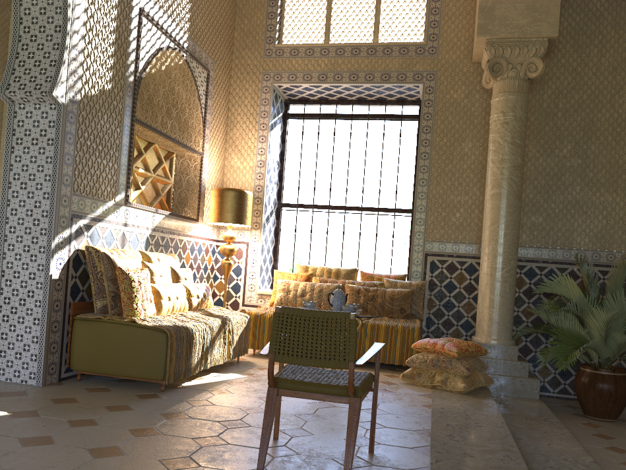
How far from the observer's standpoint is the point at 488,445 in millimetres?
5336

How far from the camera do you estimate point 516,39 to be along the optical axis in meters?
9.39

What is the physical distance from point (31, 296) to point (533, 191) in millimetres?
7996

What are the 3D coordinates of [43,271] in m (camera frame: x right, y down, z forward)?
(-2.96, 0.40, 6.35)

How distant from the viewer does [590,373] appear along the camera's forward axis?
839cm

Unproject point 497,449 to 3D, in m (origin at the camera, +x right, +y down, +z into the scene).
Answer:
(1.67, 1.94, 5.23)

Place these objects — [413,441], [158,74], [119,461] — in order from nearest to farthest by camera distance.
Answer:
1. [119,461]
2. [413,441]
3. [158,74]

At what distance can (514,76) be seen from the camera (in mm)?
9474

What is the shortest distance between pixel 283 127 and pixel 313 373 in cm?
816

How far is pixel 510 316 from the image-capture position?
365 inches

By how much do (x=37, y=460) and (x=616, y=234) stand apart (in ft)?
30.3

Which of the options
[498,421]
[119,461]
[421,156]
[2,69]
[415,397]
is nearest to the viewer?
[119,461]

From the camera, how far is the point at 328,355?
4202mm

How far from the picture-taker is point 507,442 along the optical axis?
548cm

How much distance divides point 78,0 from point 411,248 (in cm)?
651

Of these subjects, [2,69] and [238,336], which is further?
[2,69]

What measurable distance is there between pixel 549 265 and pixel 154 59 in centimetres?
715

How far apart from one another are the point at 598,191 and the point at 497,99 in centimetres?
236

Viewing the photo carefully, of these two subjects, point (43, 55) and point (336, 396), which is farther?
point (43, 55)

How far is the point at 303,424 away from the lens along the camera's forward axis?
18.2ft

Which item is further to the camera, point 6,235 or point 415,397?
point 415,397

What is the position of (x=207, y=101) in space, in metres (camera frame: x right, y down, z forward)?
(-1.85, -2.34, 10.34)

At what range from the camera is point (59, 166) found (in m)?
6.40
